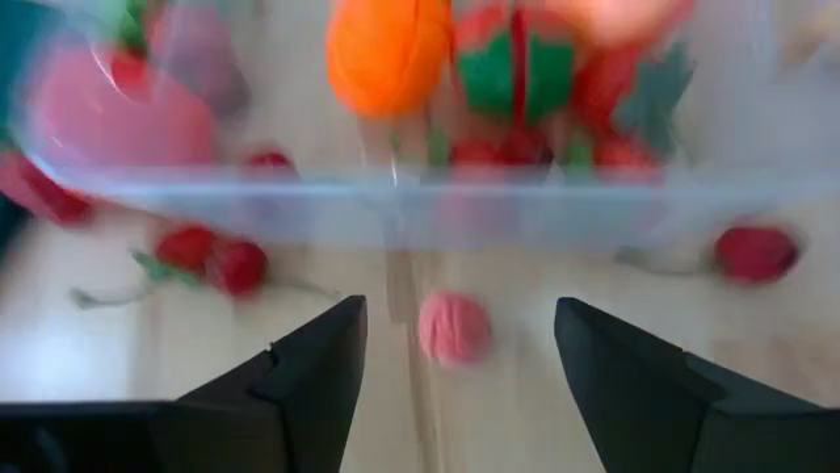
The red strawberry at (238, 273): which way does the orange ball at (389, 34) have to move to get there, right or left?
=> Left.
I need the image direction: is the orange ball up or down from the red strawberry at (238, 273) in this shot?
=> Up.
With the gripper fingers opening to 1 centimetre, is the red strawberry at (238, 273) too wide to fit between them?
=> Yep.
